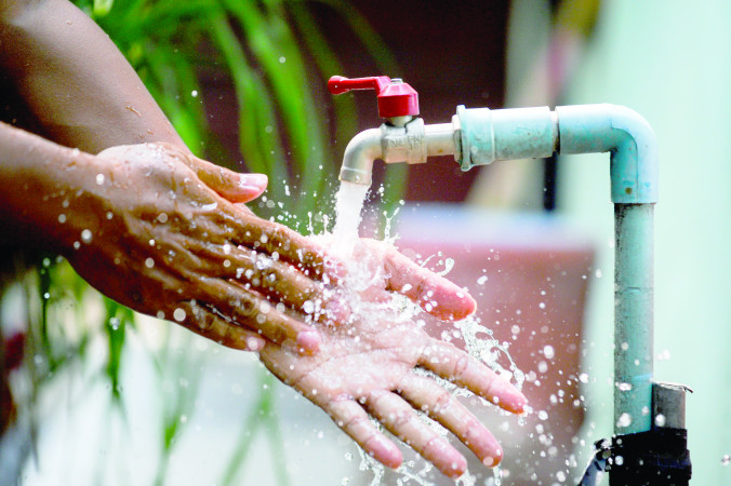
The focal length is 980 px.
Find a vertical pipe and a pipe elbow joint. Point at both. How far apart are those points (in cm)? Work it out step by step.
Vertical pipe: pixel (632, 318), depth ~ 66.5 cm
Pipe elbow joint: pixel (616, 143), depth ~ 66.6 cm
Gap in the image plane ~ 12.0 cm
Depth gap = 66.6 - 66.5 = 0.1 cm
Straight-line distance = sqrt(gap in the image plane**2 + depth gap**2) = sqrt(12.0**2 + 0.1**2) = 12.0 cm
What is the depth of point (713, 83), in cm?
97.1
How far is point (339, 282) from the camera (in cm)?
79.7
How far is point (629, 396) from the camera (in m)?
0.664
